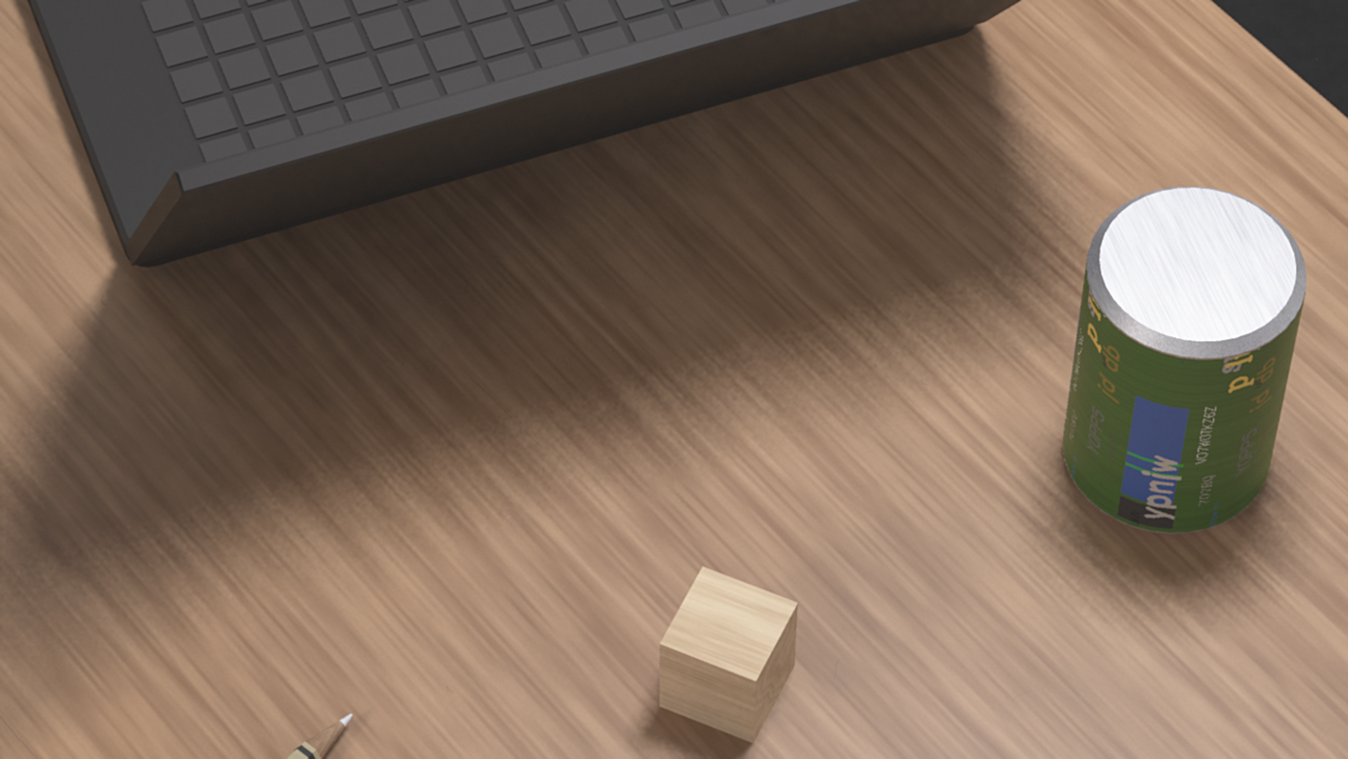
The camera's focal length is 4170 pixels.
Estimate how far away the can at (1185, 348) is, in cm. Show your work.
Actual size ≈ 12.6 cm
Edge pixels: (1161, 532), (1207, 188)
Size in the image = √((1207 - 1161)² + (532 - 188)²) = 347 px
Distance = focal length · actual size / size in the image = 4170 · 12.6 / 347 = 151.4 cm
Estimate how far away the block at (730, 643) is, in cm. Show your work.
Actual size ≈ 5.0 cm
Edge pixels: (700, 721), (753, 587)
Size in the image = √((753 - 700)² + (721 - 587)²) = 144 px
Distance = focal length · actual size / size in the image = 4170 · 5.0 / 144 = 144.8 cm
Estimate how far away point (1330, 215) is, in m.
1.559
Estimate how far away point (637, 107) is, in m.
1.515
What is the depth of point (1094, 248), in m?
1.411
